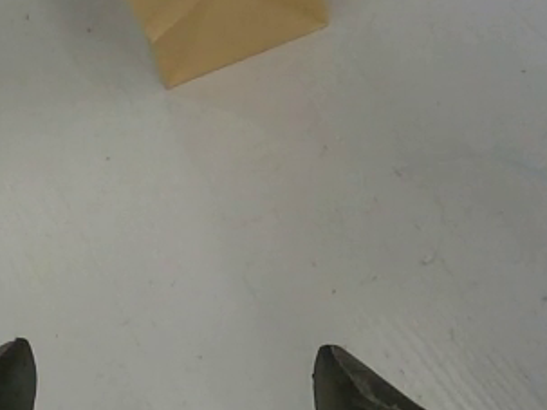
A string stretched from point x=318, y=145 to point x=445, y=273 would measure 3.1 inches.
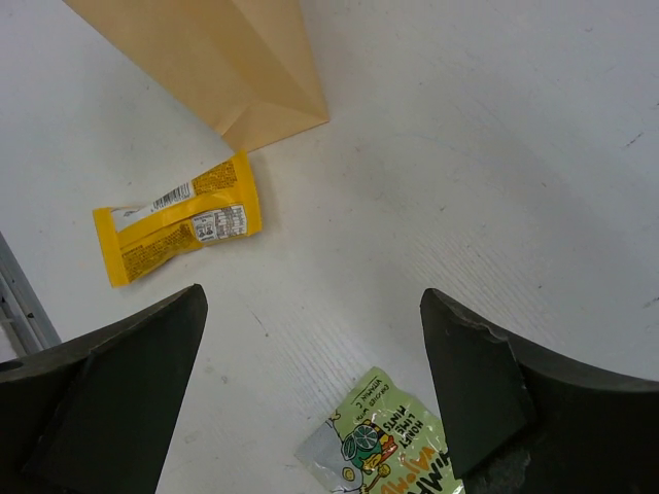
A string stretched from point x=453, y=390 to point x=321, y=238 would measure 7.9 inches.
